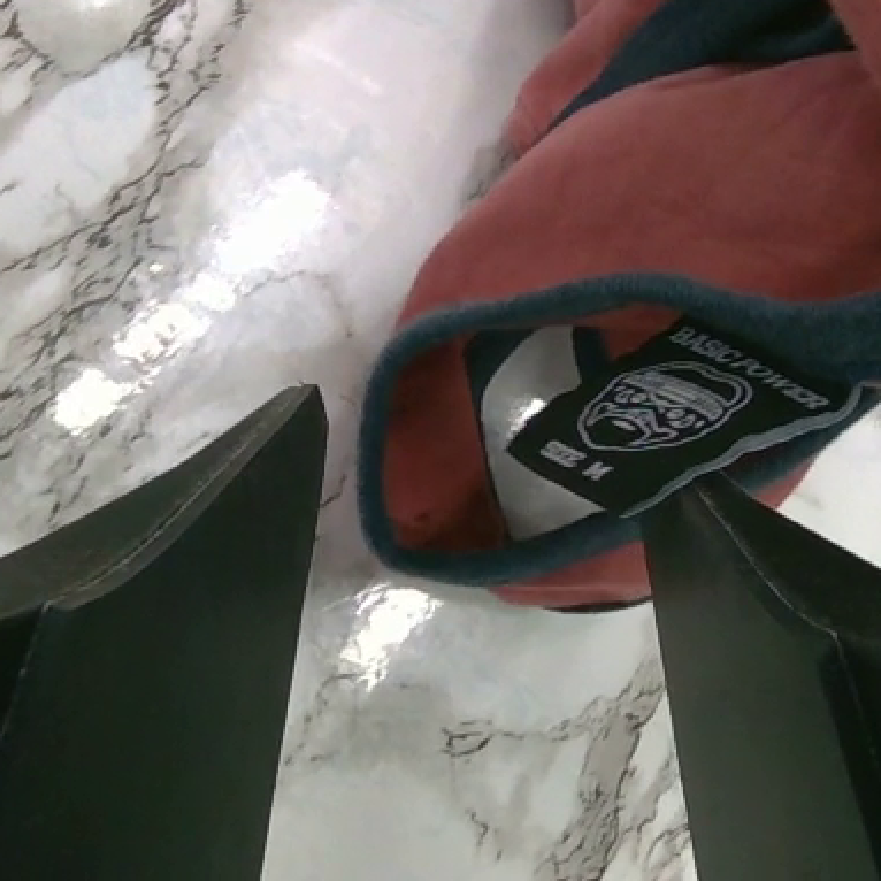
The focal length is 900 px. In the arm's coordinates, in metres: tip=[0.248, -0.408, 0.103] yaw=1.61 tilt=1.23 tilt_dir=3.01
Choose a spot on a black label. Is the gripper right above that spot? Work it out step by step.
Black label: at (670, 408)
Spot straight below the gripper: (375, 497)
Gap right in the picture ≈ 0.015 m
Gap up in the picture ≈ 0.001 m
Picture right, in the arm's axes = (cos(yaw), sin(yaw)) = (cos(1.61), sin(1.61)) = (-0.039, 0.999)
Picture up, in the arm's axes = (-sin(yaw), cos(yaw)) = (-0.999, -0.039)
Move = gap right * picture right + gap up * picture up = 0.015 * (-0.039, 0.999) + 0.001 * (-0.999, -0.039) = (-0.002, 0.015) m
New position = tip + move = (0.248, -0.408) + (-0.002, 0.015) = (0.246, -0.393) m
Length of the move = sqrt((-0.002)^2 + 0.015^2) = 0.015 m
Lined up (within 0.02 m)? 0.015 < 0.02, so yes
